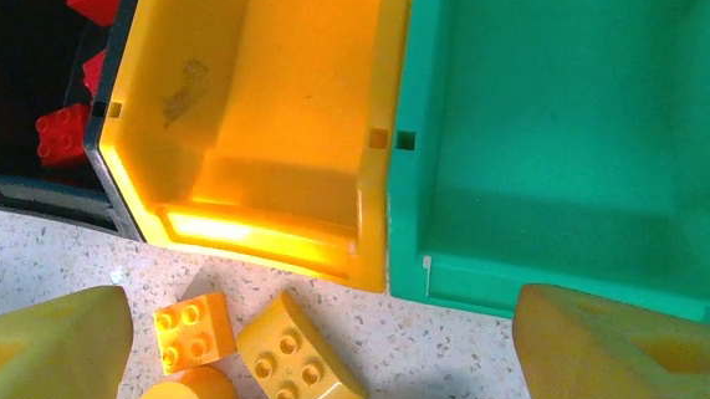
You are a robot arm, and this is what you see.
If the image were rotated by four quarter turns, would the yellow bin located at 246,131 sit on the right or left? left
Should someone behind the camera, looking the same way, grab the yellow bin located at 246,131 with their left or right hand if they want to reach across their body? right
